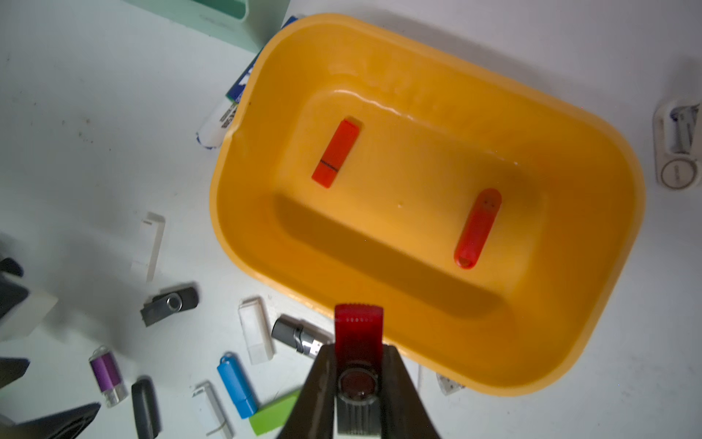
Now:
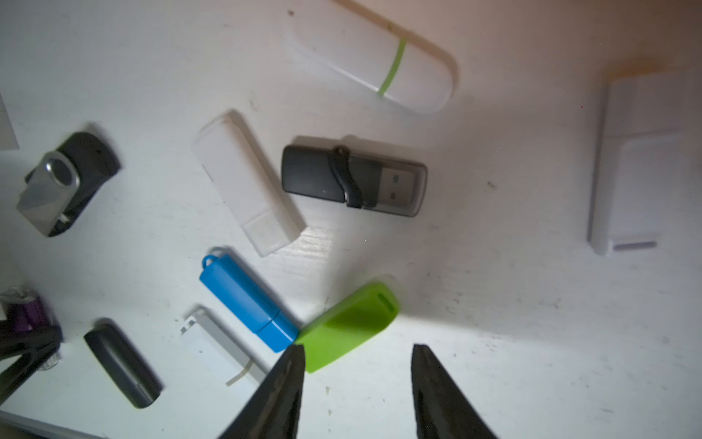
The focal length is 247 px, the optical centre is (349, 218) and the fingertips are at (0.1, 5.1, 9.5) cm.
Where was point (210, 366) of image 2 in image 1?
[201, 420]
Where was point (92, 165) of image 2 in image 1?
[189, 302]
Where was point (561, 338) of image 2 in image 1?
out of view
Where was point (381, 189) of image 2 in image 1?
[312, 348]
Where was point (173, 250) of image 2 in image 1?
[206, 347]
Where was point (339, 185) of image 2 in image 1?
[295, 341]
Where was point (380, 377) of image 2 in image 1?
out of view
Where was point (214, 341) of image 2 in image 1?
[210, 405]
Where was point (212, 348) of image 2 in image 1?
[207, 408]
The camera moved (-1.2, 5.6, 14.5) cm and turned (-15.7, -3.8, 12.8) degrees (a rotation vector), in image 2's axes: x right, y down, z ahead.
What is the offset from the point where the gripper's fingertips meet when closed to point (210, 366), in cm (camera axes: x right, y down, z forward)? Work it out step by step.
Same point in image 1: (201, 420)
Lens distortion: small, but non-square pixels can throw off triangulation
Estimated depth: about 12.7 cm
Right of the camera: about -7.2 cm
Down from the camera: about 7.1 cm
From the fingertips = (right, down, depth) - fingertips = (-7.2, 7.1, 12.7) - (0.1, 5.1, 9.5) = (-7.3, 2.0, 3.2) cm
Would closing now pinch that exact spot? no
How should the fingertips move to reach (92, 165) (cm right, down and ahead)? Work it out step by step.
Same point in image 1: (189, 302)
Lens distortion: small
Corrected for the turn = (189, 302) rotated by (15.7, 3.8, -12.8) degrees = (234, 258)
Shift in x = 234 - 92 = 142 px
Pixels from centre = 234 - 349 = -115 px
Depth = (focal length * move right - pixels from centre * move ahead) / shift = (247 * (-1.2) - (-115) * 14.5) / 142 = (-296.4 - (-1667.5)) / 142 = 1371.1 / 142 = 9.7 cm
Right of the camera: about -10.2 cm
Down from the camera: about -1.9 cm
From the fingertips = (right, down, depth) - fingertips = (-10.2, -1.9, 9.7) - (0.1, 5.1, 9.5) = (-10.3, -7.0, 0.2) cm
Would closing now pinch that exact spot? no
